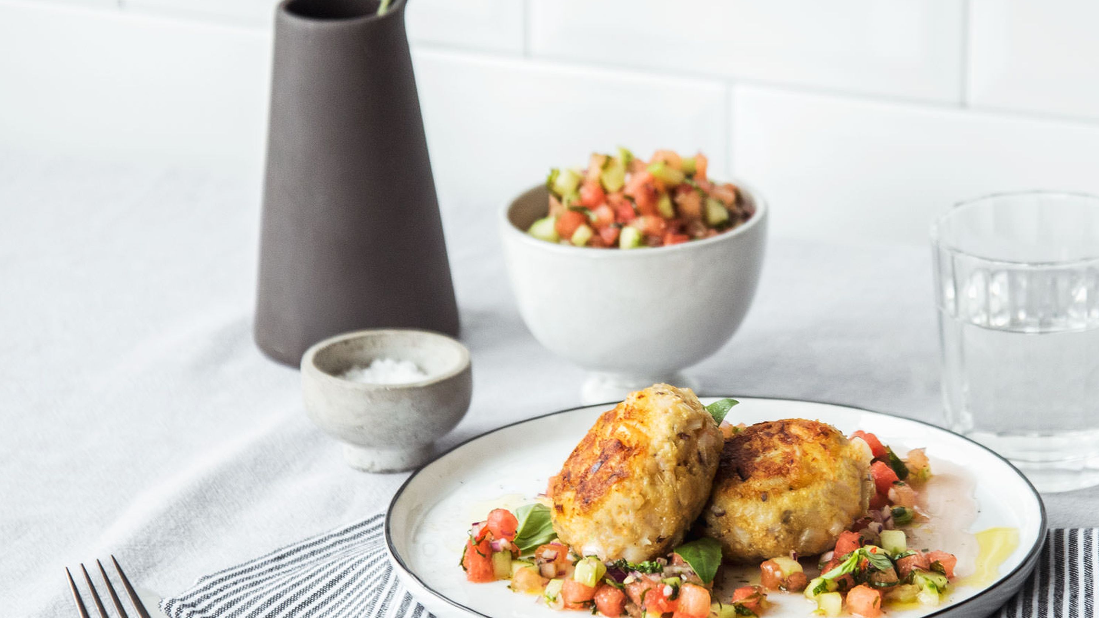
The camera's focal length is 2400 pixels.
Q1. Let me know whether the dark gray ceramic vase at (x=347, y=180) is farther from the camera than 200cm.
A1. No.

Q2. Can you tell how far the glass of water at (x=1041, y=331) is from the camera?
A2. About 96.3cm.

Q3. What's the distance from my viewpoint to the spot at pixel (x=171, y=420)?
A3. About 107.3cm.

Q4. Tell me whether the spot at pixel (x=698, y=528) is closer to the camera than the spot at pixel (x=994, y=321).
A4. Yes.

